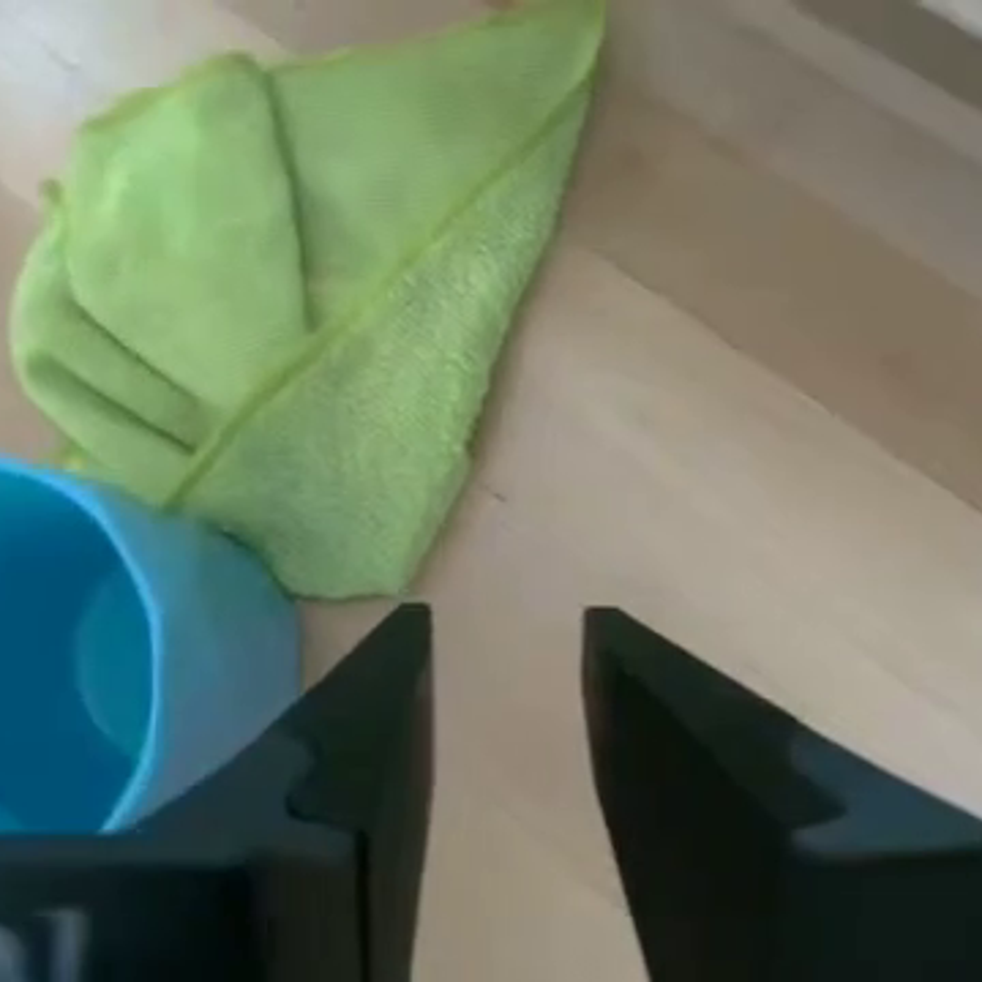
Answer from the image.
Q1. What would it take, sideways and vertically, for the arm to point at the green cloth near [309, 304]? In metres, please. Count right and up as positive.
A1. -0.049, 0.017

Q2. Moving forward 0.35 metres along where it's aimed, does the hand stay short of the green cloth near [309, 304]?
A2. No.

